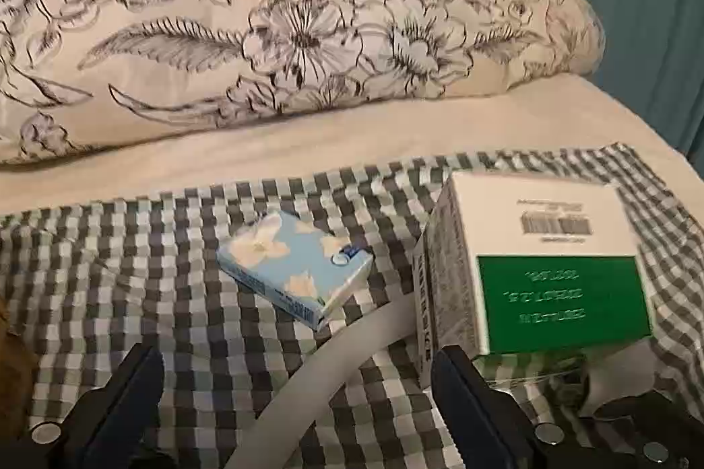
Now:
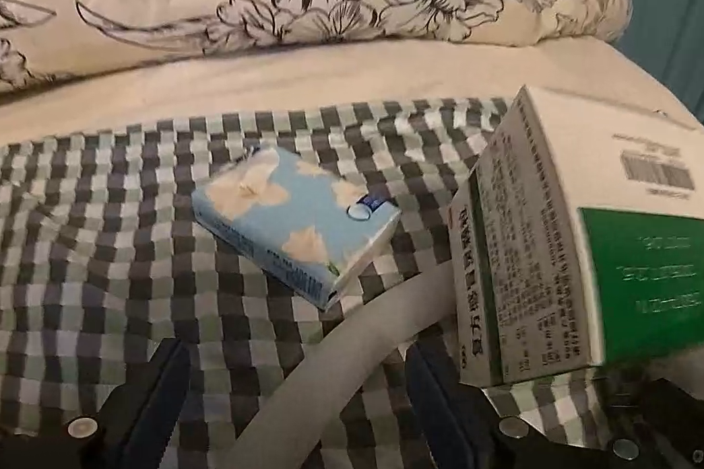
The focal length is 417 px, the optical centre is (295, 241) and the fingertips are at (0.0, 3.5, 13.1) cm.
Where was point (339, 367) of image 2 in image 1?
[327, 371]
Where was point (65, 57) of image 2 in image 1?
[101, 131]
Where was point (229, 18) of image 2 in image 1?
[237, 98]
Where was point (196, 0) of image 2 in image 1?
[209, 84]
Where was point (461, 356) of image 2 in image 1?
[419, 362]
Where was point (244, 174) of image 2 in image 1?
[256, 234]
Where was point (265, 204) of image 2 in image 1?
[272, 256]
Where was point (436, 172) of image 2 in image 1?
[404, 223]
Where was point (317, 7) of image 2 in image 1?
[309, 84]
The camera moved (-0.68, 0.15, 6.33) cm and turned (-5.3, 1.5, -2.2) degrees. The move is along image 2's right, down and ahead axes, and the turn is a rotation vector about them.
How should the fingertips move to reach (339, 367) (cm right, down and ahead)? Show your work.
Same point in image 1: (327, 371)
Lens distortion: small
Corrected for the turn = (327, 371) rotated by (5.3, -1.5, 2.2) degrees = (311, 330)
Shift in y = 330 − 367 = -37 px
Pixels from centre = 330 − 241 = 89 px
Depth = (focal length × move down − pixels from centre × move ahead) ÷ shift = (417 × 0.15 − 89 × 6.33) ÷ (-37) = (62.55 − 563.37) ÷ (-37) = -500.82 ÷ (-37) = 13.5 cm
Right of the camera ≈ 1.5 cm
Down from the camera ≈ 4.3 cm
From the fingertips = (right, down, depth) − fingertips = (1.5, 4.3, 13.5) − (0.0, 3.5, 13.1) = (1.5, 0.8, 0.4) cm
Would the fingertips close on that exact spot? yes
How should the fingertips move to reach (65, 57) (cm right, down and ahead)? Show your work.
Same point in image 1: (101, 131)
Lens distortion: too large to triangulate
Depth ≈ 24.1 cm
Right of the camera ≈ -16.2 cm
Down from the camera ≈ -13.0 cm
From the fingertips = (right, down, depth) − fingertips = (-16.2, -13.0, 24.1) − (0.0, 3.5, 13.1) = (-16.2, -16.5, 11.0) cm
Would the fingertips close on that exact spot? no
